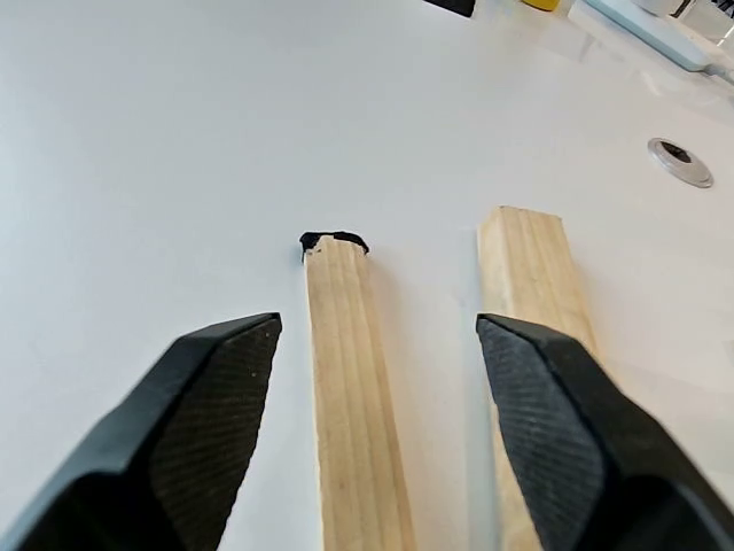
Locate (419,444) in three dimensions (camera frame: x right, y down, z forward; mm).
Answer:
(15, 50, 121)

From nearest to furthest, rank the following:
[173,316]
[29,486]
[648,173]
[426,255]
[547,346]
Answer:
[547,346] → [29,486] → [173,316] → [426,255] → [648,173]

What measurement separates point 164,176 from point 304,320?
95 mm

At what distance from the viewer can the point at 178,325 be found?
124 millimetres

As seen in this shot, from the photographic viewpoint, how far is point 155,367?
6.3 cm

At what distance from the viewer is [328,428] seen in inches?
4.34

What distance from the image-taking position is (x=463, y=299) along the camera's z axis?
0.16 m

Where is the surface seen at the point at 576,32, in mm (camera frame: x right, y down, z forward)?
(252, -335, 433)

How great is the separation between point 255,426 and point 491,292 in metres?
0.11

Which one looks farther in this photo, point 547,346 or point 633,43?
point 633,43

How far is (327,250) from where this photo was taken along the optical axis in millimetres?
147

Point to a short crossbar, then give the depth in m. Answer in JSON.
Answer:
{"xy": [350, 346], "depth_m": 0.126}

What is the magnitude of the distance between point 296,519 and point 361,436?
29mm

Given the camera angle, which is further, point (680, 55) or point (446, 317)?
point (680, 55)

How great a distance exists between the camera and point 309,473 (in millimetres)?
109

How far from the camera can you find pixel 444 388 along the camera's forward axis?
133mm

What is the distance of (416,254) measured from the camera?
0.549 ft

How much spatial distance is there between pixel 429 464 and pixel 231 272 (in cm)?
10.4
